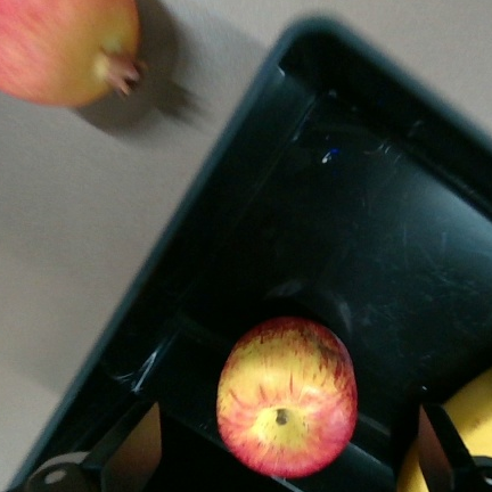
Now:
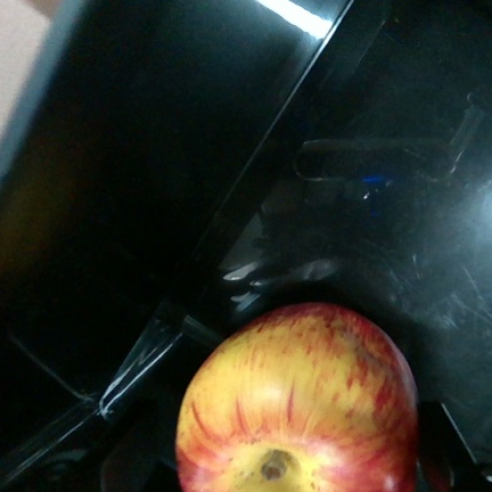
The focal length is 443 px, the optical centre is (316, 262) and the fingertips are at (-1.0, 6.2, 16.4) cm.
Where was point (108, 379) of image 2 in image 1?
[136, 366]
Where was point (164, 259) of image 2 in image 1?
[180, 287]
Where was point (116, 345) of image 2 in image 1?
[144, 343]
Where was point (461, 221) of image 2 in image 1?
[372, 259]
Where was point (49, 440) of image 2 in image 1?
[97, 417]
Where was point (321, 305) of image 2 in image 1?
[293, 320]
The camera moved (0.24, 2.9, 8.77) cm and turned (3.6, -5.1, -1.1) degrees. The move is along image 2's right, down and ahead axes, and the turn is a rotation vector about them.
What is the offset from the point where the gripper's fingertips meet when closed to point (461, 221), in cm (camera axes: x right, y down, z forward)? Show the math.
In image 1: (372, 259)
Lens distortion: small
Corrected for the turn = (372, 259) rotated by (-3.6, 5.1, 1.1) degrees = (413, 289)
Shift in y = 289 - 221 = 68 px
Pixels from centre = 289 - 262 = 27 px
Depth = (focal length * move down - pixels from centre * move ahead) / shift = (443 * 2.9 - 27 * 8.77) / 68 = (1284.7 - 236.79) / 68 = 1047.91 / 68 = 15.4 cm
Right of the camera = (x - centre x) * depth / focal length = (461 - 316) * 15.4 / 443 = 5.0 cm
Down from the camera = (y - centre y) * depth / focal length = (221 - 262) * 15.4 / 443 = -1.4 cm
Offset = (right, down, depth) - fingertips = (5.0, -1.4, 15.4) - (-1.0, 6.2, 16.4) = (6.0, -7.6, -1.0) cm
Would the fingertips close on that exact spot? no
